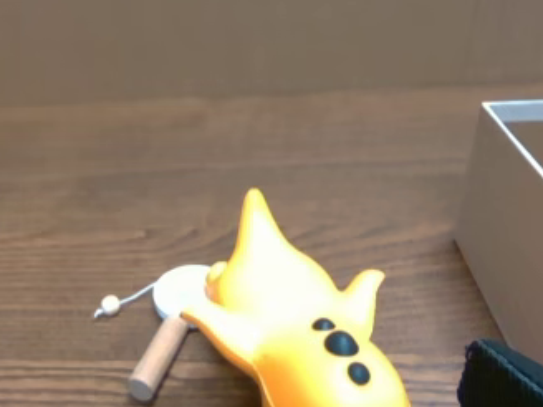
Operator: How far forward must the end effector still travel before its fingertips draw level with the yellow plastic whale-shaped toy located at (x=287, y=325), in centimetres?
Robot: About 11.6 cm along the axis.
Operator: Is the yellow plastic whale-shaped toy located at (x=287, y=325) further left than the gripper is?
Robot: No.
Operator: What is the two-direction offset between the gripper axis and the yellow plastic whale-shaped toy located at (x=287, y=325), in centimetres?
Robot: Move the gripper 3.9 cm to the right and 9.8 cm down.
